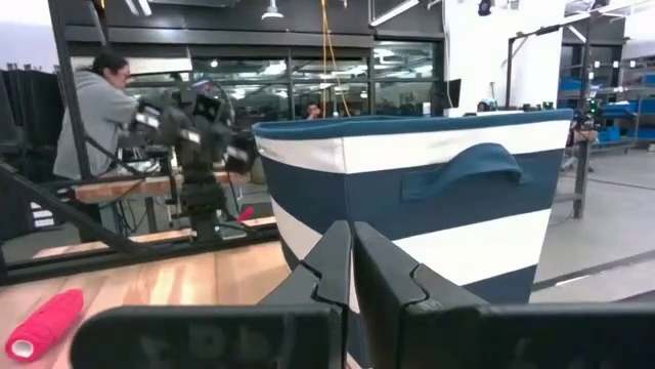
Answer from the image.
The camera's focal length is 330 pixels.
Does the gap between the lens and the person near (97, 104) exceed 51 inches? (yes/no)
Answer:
Yes
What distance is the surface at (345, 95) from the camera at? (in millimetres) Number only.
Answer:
5112
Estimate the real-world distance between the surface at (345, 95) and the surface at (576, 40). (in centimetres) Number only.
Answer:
353.9
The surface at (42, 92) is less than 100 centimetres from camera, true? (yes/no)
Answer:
No
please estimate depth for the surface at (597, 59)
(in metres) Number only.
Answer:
5.141
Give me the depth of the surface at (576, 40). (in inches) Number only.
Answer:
193.3
